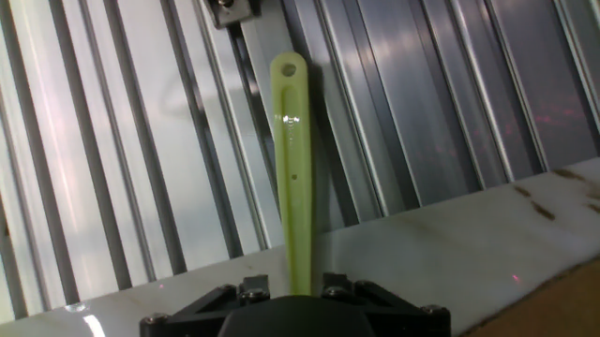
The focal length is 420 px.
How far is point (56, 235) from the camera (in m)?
0.294
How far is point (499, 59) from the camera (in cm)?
26.8
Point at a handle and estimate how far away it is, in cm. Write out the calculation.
Location: (293, 168)
Opposite edges: (276, 174), (312, 172)
Size in the image = √((312 − 276)² + (174 − 172)²) = 36 px
True size ≈ 2.3 cm
Depth = focal length × true size ÷ size in the image = 420 × 2.3 ÷ 36 = 26.8 cm
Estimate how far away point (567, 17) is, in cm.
26.5
